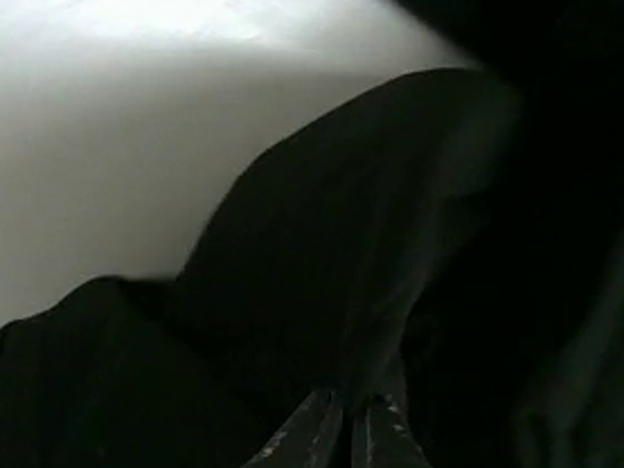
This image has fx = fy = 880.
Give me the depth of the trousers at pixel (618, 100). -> Around 0.295 meters
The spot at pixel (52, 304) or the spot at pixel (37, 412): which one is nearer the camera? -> The spot at pixel (37, 412)
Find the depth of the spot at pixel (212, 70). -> Around 0.290 meters
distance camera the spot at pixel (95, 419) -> Around 0.213 meters
